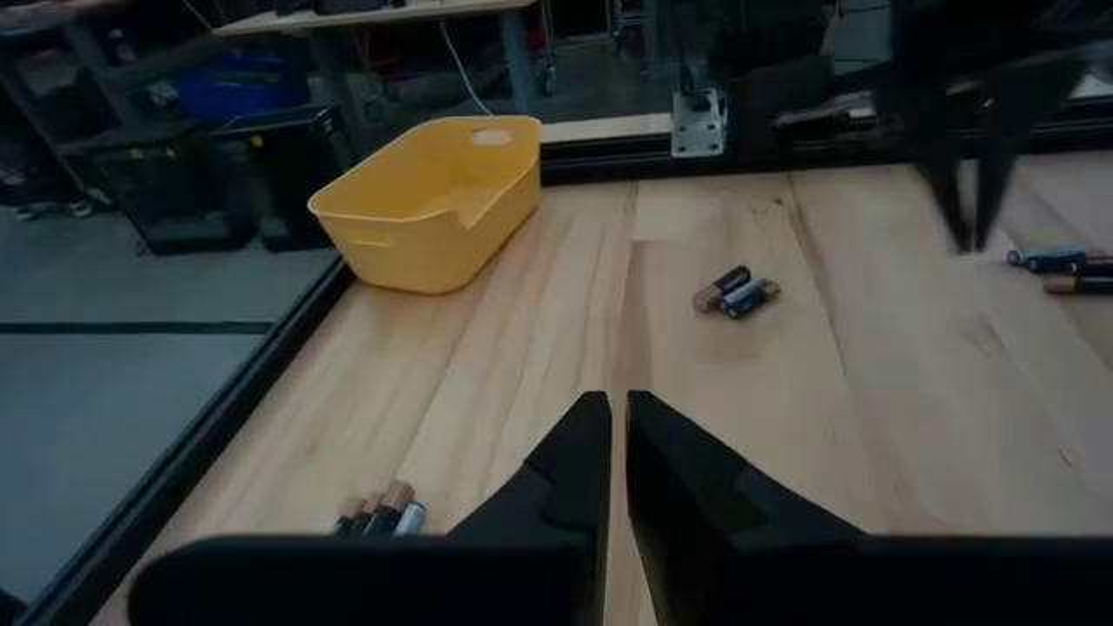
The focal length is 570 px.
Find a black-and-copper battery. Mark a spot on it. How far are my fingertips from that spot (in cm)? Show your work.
Where the fingertips would meet: pixel (612, 416), depth ≈ 11.0 cm
Black-and-copper battery: pixel (705, 301), depth ≈ 39.5 cm
Ahead = object depth - fingertip depth = 39.5 - 11.0 = 28.5 cm
Right of the fingertips ≈ 9.1 cm
Down from the fingertips ≈ -3.1 cm
Distance = sqrt(ahead^2 + right^2 + down^2) = sqrt(28.5^2 + 9.1^2 + (-3.1)^2) = 30.1 cm
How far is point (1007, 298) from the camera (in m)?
0.361
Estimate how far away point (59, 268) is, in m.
2.600
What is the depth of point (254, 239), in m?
2.516
